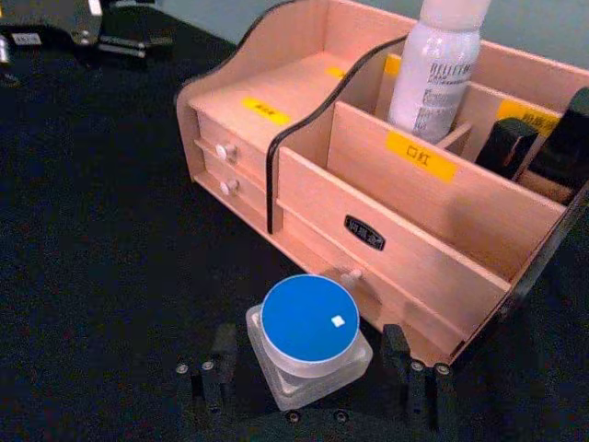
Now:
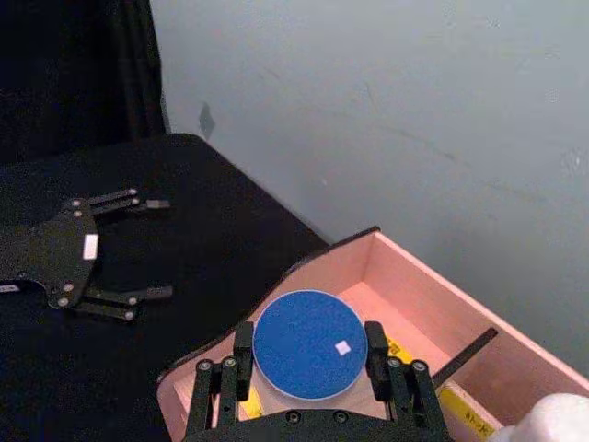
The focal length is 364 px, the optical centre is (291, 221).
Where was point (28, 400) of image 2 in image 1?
[60, 170]
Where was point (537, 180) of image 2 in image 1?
out of view
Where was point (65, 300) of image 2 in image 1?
[86, 41]
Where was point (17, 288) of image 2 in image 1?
[40, 41]
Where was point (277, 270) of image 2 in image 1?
hidden
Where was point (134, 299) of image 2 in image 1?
[142, 44]
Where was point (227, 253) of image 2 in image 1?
hidden
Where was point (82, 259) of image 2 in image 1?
[91, 14]
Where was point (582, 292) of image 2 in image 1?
[485, 24]
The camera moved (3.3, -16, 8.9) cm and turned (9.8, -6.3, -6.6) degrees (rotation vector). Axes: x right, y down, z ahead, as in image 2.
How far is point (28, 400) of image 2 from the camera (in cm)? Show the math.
Match in image 1: (60, 170)
Lens distortion: small
Corrected for the turn = (60, 170) rotated by (-9.8, 6.3, 6.6) degrees = (119, 212)
Parallax in y = 212 - 400 = -188 px
Pixels from centre = 212 - 221 = -9 px
Depth = (focal length × move down - pixels from centre × move ahead) / parallax = (364 × (-16) - (-9) × 8.9) / (-188) = (-5824 - (-80.1)) / (-188) = -5743.9 / (-188) = 30.6 cm
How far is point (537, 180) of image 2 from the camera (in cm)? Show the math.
Match in image 1: out of view, so can't triangulate
Depth by eye ≈ 26.4 cm
